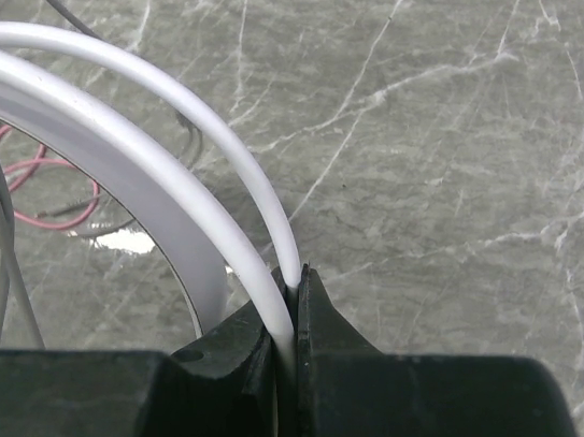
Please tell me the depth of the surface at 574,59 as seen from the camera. The camera is 0.421 m from the surface at 574,59.
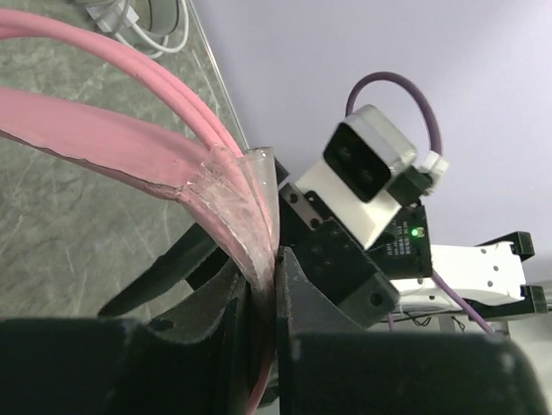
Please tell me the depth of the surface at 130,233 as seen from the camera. The camera is 0.455 m from the surface at 130,233.
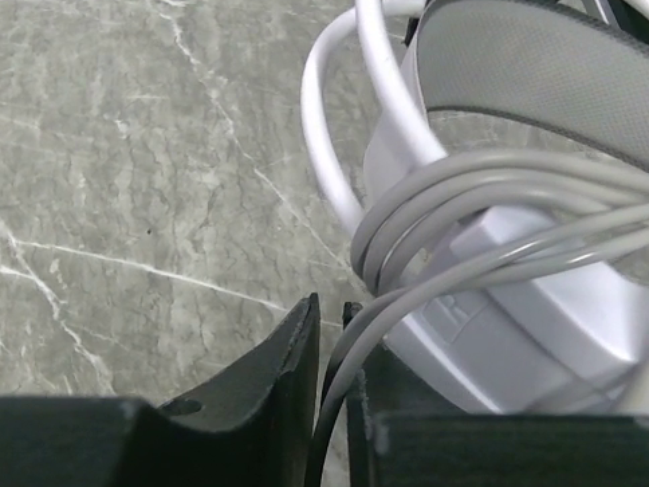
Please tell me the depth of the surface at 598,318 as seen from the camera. The camera is 0.084 m from the surface at 598,318.
